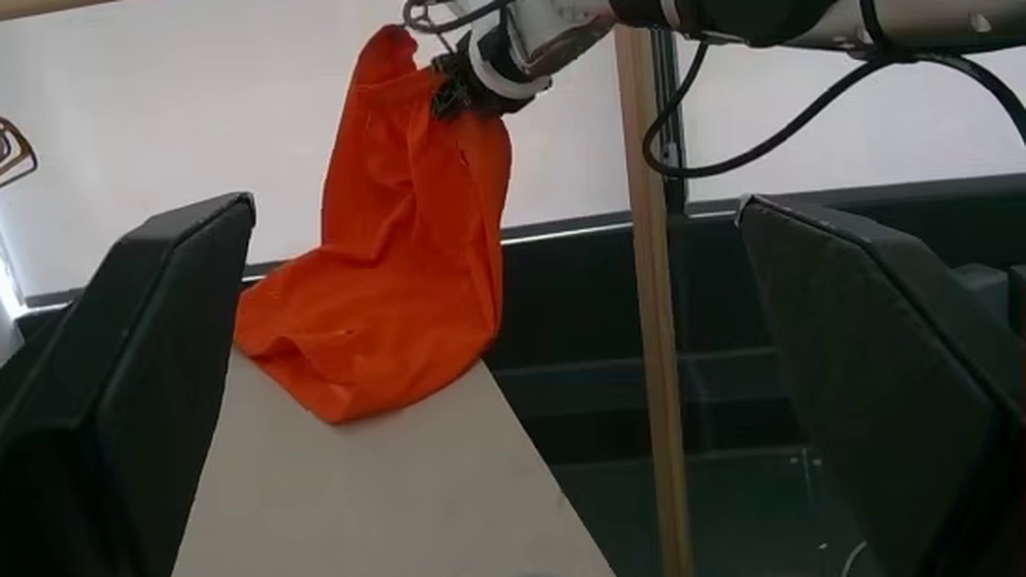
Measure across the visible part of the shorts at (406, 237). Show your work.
Actual size ≈ 25.9 cm
Edge pixels: (319, 417), (469, 110)
Size in the image = sqrt((469 - 319)^2 + (417 - 110)^2) = 342 px
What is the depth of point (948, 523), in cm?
6.8
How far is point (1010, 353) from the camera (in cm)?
6.6
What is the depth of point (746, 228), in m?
0.104
